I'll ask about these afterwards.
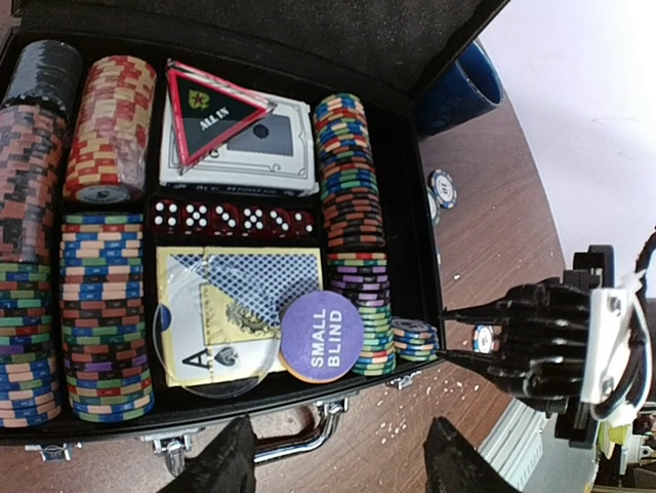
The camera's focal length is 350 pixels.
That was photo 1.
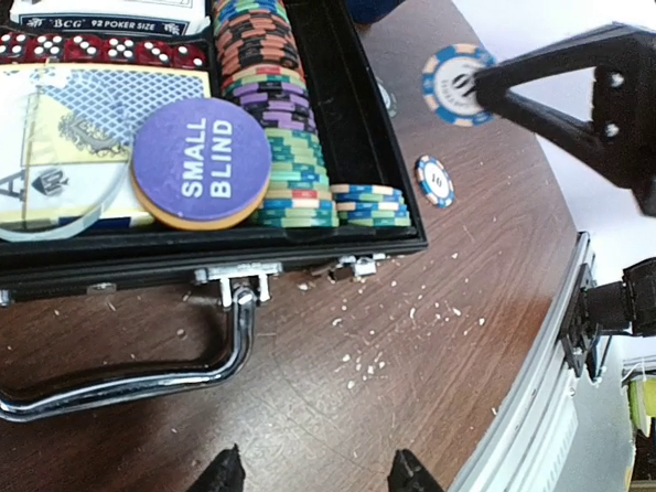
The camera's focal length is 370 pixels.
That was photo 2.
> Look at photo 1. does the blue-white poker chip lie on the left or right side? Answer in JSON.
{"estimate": "right"}
